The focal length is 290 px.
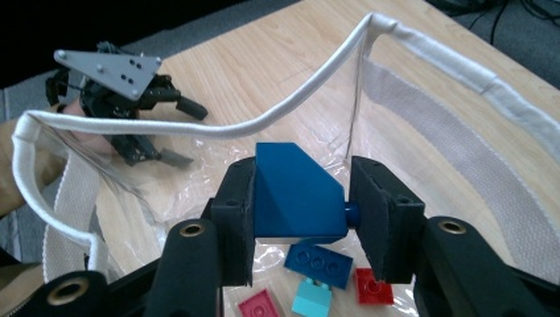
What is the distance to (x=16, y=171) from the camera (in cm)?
13.5

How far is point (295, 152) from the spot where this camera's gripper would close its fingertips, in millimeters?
11

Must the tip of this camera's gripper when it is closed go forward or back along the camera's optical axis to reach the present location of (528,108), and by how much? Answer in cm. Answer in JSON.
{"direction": "forward", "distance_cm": 2.3}

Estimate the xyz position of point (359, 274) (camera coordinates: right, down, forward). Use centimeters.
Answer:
(7.6, 11.0, 27.2)

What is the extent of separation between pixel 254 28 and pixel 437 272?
1.658 feet

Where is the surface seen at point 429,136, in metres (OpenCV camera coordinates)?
(0.104, -0.015, 0.198)

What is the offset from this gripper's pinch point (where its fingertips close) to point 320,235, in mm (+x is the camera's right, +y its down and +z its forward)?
(5, 19, -19)

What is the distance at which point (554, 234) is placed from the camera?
14.1cm

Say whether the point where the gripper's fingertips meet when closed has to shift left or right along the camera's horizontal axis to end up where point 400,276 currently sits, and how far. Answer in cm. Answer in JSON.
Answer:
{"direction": "right", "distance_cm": 2.4}

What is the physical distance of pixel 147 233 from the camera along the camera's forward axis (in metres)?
0.331

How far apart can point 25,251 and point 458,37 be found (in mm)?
1400

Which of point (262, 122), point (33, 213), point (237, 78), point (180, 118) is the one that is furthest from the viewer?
point (33, 213)

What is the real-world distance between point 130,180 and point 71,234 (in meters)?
0.269

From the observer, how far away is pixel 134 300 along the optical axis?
0.061 m

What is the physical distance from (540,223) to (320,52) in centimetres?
37.4

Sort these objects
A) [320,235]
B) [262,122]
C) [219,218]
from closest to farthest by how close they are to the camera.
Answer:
[219,218] → [320,235] → [262,122]

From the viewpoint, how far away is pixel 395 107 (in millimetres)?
204

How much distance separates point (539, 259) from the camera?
0.470 ft

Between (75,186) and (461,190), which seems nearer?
(75,186)

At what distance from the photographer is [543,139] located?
0.134 meters

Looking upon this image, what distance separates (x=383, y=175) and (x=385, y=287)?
0.726 feet

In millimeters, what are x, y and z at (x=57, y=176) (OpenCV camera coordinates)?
(-269, 21, 346)

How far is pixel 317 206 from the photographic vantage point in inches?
3.90

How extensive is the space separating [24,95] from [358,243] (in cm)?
164.1

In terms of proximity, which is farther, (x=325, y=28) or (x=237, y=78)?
(x=325, y=28)

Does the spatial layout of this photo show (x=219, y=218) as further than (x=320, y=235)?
No

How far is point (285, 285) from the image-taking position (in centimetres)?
29.1
